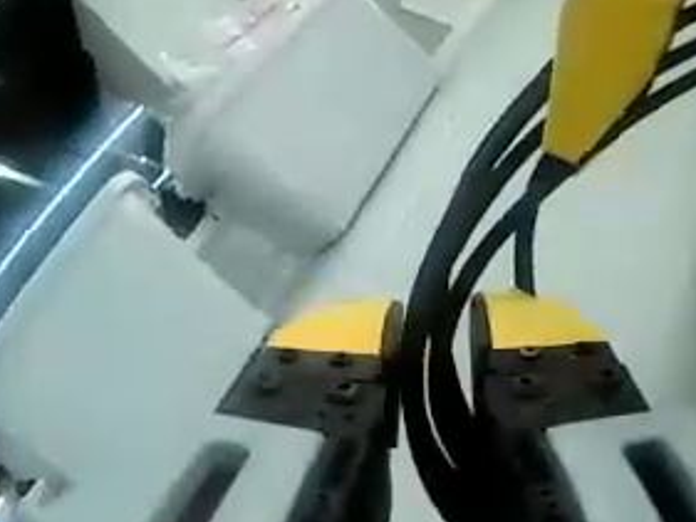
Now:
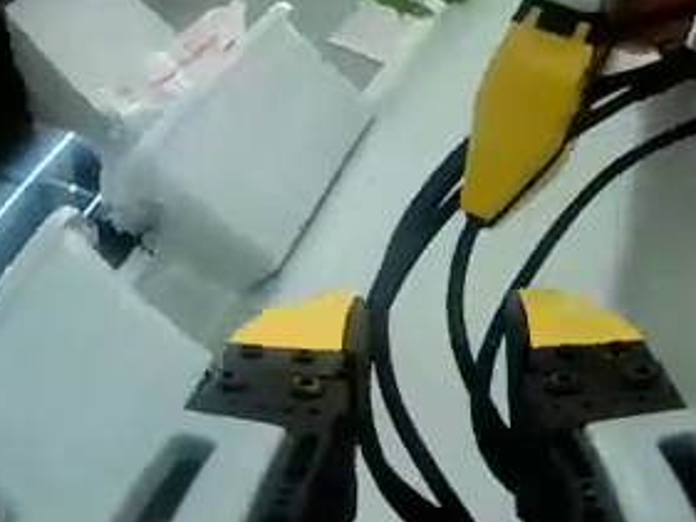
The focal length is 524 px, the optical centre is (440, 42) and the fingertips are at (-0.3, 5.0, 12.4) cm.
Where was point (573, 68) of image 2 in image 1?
out of view
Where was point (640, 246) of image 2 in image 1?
out of view
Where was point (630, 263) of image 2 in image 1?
out of view
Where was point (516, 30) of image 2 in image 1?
out of view
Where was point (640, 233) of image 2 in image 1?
out of view
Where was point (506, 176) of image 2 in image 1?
[596, 106]
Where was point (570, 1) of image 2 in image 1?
out of view
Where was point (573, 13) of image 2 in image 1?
out of view
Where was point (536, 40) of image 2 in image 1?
out of view
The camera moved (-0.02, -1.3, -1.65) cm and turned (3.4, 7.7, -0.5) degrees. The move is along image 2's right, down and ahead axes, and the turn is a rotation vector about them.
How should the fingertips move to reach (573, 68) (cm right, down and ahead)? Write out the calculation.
Match in image 1: out of view, so can't triangulate
Depth ~ 13.8 cm
Right of the camera = (x - centre x) * depth / focal length = (573 - 440) * 13.8 / 524 = 3.5 cm
Down from the camera = (y - centre y) * depth / focal length = (68 - 42) * 13.8 / 524 = 0.7 cm
Offset = (right, down, depth) - fingertips = (3.5, 0.7, 13.8) - (-0.3, 5.0, 12.4) = (3.8, -4.3, 1.4) cm
Would the fingertips close on that exact spot? no
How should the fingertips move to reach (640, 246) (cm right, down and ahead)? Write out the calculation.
Match in image 1: out of view, so can't triangulate
Depth ~ 15.4 cm
Right of the camera ~ 6.6 cm
Down from the camera ~ 6.7 cm
Offset = (right, down, depth) - fingertips = (6.6, 6.7, 15.4) - (-0.3, 5.0, 12.4) = (6.9, 1.7, 3.0) cm
Would the fingertips close on that exact spot? no
